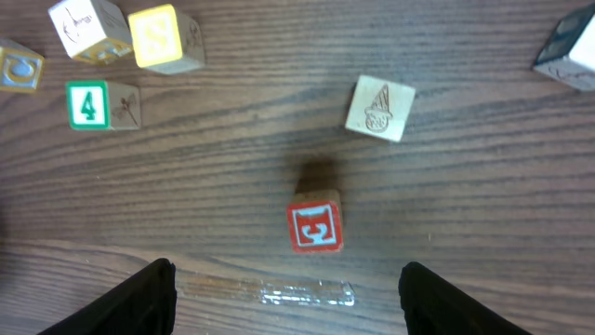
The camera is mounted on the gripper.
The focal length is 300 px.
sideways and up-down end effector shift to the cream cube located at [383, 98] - right: 4.6 cm and up: 3.8 cm
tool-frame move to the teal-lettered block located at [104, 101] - left: 12.0 cm, up: 3.0 cm and forward: 11.5 cm
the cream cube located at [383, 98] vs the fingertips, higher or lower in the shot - higher
